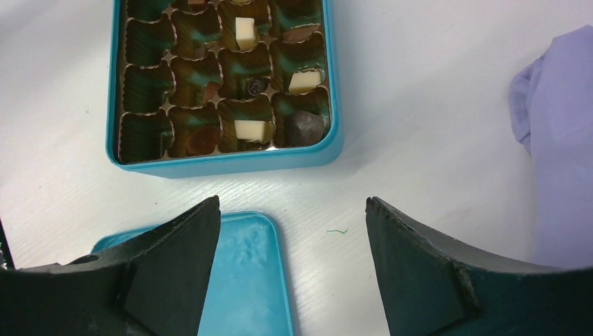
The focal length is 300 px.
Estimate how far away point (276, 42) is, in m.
0.232
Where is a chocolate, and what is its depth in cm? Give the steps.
Location: (204, 138)
Endpoints: (187, 140), (219, 140)
Span in the image = 219 − 187 = 32 px
Physical span ≈ 2.6 cm
Depth = focal length × physical span ÷ span in the image = 300 × 2.6 ÷ 32 = 24.4 cm
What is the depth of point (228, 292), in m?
0.255
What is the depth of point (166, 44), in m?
0.272
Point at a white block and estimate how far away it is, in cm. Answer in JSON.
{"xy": [305, 80], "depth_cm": 24.1}
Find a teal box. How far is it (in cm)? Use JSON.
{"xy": [161, 77], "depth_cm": 26.3}
